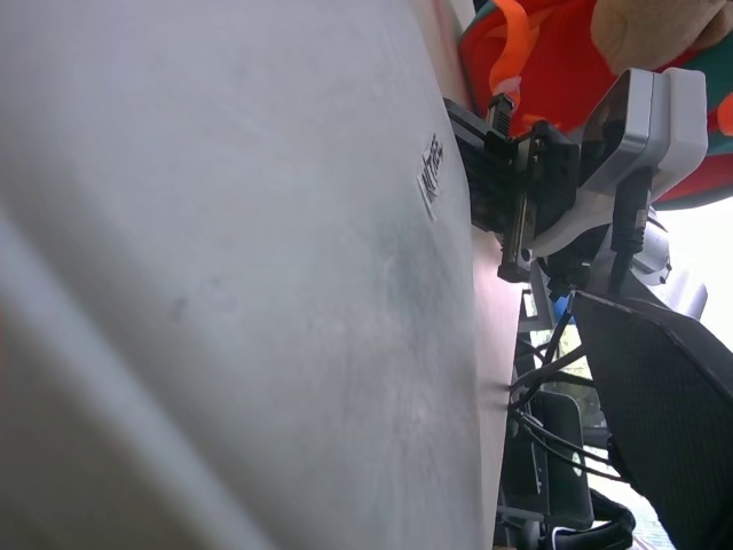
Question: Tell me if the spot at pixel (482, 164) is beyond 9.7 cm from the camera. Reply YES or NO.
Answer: YES

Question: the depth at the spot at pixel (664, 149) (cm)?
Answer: approx. 14.3 cm

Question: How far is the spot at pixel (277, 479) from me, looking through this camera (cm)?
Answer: approx. 6.8 cm

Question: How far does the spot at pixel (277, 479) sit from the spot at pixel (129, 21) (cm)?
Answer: approx. 7.3 cm

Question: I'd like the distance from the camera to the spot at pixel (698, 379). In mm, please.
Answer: approx. 62 mm

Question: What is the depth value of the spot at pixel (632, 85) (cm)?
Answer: approx. 14.6 cm

